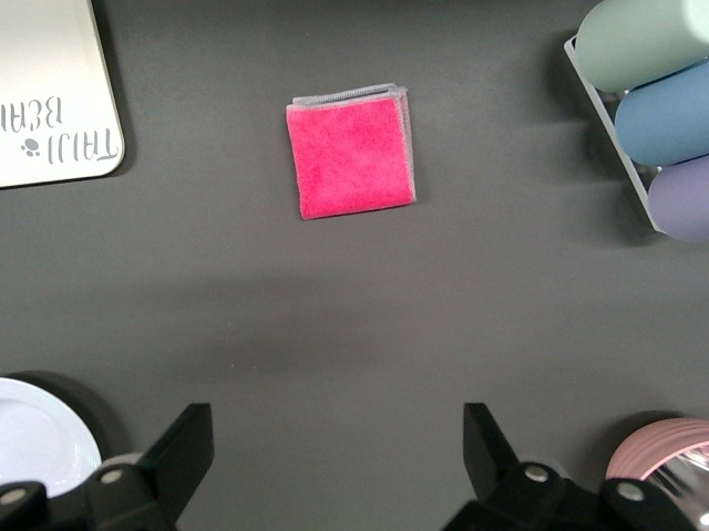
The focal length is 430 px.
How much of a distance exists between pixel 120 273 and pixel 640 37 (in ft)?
1.786

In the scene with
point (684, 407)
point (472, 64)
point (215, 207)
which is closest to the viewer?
point (472, 64)

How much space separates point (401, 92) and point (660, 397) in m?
0.466

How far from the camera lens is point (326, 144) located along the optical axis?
1.436 ft

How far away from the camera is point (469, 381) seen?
1.672ft

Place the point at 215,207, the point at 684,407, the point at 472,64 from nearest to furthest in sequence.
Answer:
the point at 472,64
the point at 215,207
the point at 684,407

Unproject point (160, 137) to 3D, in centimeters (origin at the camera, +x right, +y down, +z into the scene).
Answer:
(-21.2, -13.9, 45.6)

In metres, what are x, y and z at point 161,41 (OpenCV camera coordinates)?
(-0.201, -0.231, 0.435)

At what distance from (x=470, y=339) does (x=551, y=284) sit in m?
0.109

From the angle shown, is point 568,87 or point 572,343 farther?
point 572,343

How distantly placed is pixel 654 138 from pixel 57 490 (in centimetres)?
77.6

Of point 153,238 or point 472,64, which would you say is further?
point 153,238

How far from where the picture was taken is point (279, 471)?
54.8 centimetres

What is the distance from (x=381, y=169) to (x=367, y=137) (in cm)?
3.5

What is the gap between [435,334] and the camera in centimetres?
49.8

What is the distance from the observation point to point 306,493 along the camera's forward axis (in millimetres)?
554

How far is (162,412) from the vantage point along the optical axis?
534 mm

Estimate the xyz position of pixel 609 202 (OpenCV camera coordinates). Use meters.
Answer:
(0.271, -0.069, 0.457)

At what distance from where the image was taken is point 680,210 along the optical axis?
0.372 meters

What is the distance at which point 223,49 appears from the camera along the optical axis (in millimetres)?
434

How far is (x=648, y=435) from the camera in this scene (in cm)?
47.0

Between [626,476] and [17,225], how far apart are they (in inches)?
28.48
